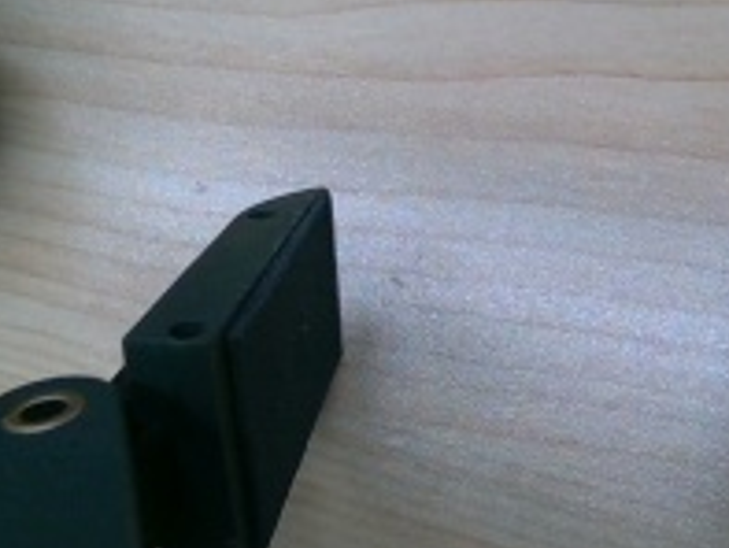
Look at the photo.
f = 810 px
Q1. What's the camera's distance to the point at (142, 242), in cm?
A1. Approximately 12.3 centimeters

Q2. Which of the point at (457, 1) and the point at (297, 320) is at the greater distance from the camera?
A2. The point at (457, 1)

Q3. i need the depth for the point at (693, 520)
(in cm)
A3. Approximately 9.4 centimeters

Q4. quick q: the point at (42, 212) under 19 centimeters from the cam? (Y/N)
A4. Y

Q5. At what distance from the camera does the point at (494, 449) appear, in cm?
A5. Approximately 10.1 centimeters

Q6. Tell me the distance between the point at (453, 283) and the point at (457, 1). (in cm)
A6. Approximately 5.2 centimeters

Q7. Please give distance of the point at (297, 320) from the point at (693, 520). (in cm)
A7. Approximately 5.4 centimeters

